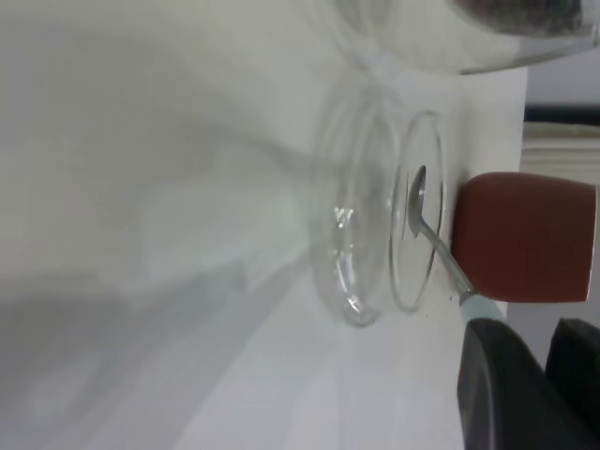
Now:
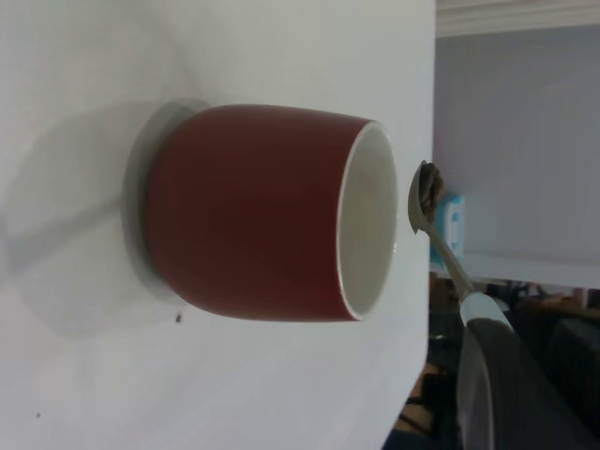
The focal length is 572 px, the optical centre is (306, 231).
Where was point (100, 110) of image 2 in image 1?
[454, 161]
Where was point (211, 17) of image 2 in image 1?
[476, 125]
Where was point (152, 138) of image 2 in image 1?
[459, 184]
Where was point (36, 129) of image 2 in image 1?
[445, 162]
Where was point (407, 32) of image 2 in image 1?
[512, 164]
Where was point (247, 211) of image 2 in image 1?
[539, 222]
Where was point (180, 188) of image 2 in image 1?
[492, 208]
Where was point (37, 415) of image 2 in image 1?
[426, 317]
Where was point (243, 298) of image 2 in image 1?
[523, 276]
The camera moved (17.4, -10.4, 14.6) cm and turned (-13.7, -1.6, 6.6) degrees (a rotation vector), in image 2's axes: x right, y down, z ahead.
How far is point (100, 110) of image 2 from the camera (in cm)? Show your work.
In image 1: (454, 161)
Lens distortion: small
Without the rotation = (454, 161) rotated by (13.7, 1.6, -6.6) degrees = (463, -5)
Parallax in x = 463 - 100 = 363 px
Pixels from centre = 463 - 306 = 157 px
Depth = (focal length × move right - pixels from centre × move ahead) / parallax = (572 × 17.4 - 157 × 14.6) / 363 = (9952.8 - 2292.2) / 363 = 7660.6 / 363 = 21.1 cm
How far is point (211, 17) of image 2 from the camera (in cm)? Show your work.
In image 1: (476, 125)
Lens distortion: small
Without the rotation = (476, 125) rotated by (13.7, 1.6, -6.6) degrees = (486, -50)
Parallax in x = 486 - 211 = 275 px
Pixels from centre = 486 - 306 = 180 px
Depth = (focal length × move right - pixels from centre × move ahead) / parallax = (572 × 17.4 - 180 × 14.6) / 275 = (9952.8 - 2628) / 275 = 7324.8 / 275 = 26.6 cm
